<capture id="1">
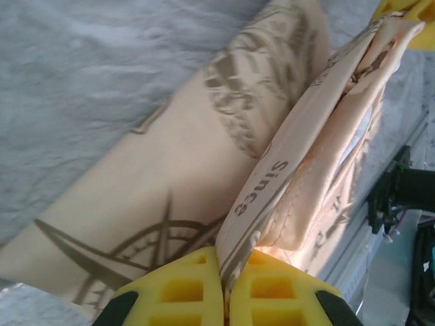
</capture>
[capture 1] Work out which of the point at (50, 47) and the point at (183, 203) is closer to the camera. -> The point at (50, 47) is nearer.
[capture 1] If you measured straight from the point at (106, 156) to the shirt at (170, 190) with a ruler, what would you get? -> They're about 3.4 centimeters apart.
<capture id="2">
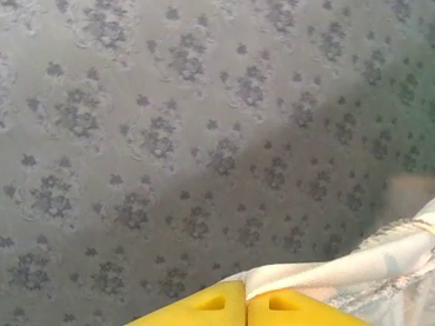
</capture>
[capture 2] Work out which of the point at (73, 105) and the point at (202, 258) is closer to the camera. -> Closer: the point at (73, 105)
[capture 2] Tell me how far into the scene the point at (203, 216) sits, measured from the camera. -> The depth is 55.4 centimeters.
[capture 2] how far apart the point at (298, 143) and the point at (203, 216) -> About 14.7 centimeters apart.
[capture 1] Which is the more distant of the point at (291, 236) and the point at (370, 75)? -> That would be the point at (370, 75).
